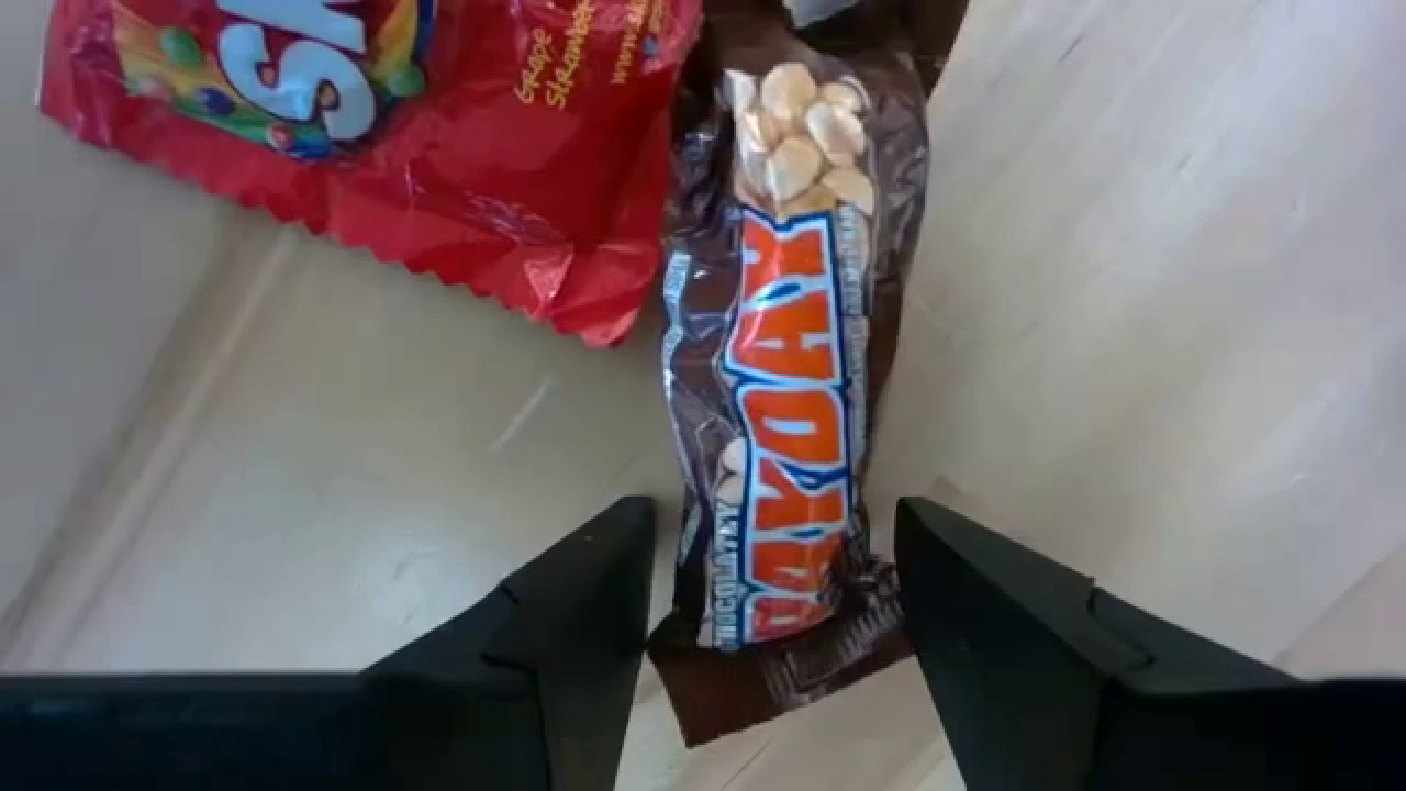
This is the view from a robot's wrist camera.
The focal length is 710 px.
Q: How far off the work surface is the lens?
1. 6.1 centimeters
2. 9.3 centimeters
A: 2
